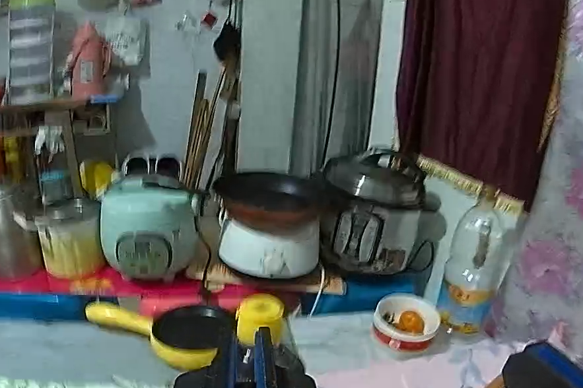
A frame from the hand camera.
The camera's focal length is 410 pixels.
On a crowded shelf, which would be easier to squeeze into a gap, the bowl at x=399, y=340 or the rice cooker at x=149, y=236? Answer in JSON. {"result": "the bowl"}
Measuring x from the photo's centre, increasing to the left, is the bowl at x=399, y=340's horizontal error negative or positive? Answer in JSON. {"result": "negative"}
